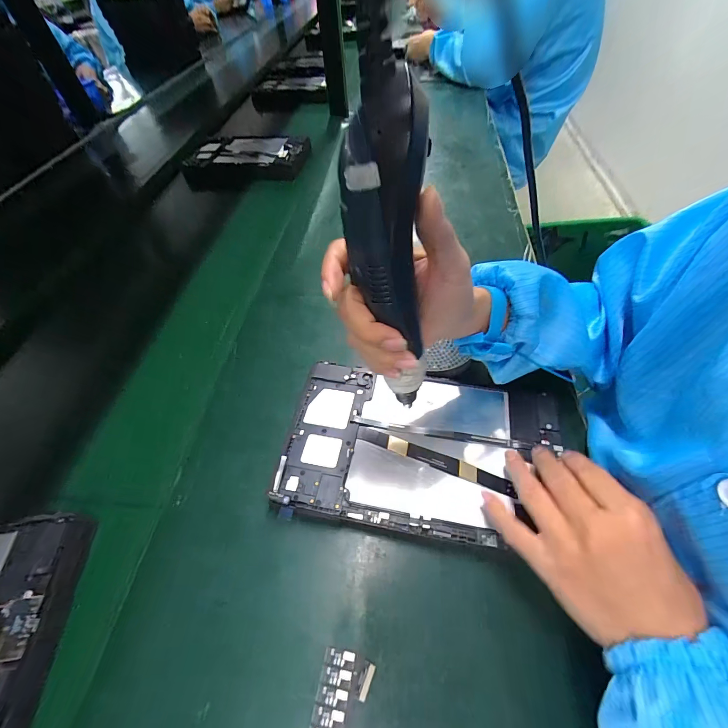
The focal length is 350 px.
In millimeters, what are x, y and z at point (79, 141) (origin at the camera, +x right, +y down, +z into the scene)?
(-704, -550, 859)

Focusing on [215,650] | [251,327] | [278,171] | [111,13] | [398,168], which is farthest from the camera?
[111,13]

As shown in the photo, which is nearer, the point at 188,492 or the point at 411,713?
the point at 411,713

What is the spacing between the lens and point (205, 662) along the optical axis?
0.248 m

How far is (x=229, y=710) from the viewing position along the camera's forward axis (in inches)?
9.09

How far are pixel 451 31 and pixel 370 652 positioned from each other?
3.852 feet

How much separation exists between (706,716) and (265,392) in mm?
376

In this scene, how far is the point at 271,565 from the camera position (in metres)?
0.288

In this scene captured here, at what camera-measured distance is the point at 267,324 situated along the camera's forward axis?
446mm

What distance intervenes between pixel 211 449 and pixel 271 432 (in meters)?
0.059

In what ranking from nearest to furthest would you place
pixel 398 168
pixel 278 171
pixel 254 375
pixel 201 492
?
pixel 398 168 < pixel 201 492 < pixel 254 375 < pixel 278 171

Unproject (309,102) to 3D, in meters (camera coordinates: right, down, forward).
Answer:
(-0.142, -0.680, 0.905)

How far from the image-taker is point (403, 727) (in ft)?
0.727

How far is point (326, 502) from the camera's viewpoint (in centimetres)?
28.8

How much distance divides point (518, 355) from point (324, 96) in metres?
0.926

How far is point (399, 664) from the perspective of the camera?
0.242 m

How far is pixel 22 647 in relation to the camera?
244mm

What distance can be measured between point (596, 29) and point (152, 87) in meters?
1.419

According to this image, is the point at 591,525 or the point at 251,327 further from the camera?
the point at 251,327

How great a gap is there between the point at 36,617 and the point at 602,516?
15.70 inches

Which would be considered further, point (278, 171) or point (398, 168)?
point (278, 171)

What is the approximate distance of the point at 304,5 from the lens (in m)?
1.416

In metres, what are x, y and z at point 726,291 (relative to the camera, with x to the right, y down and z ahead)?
(0.238, -0.048, 0.228)
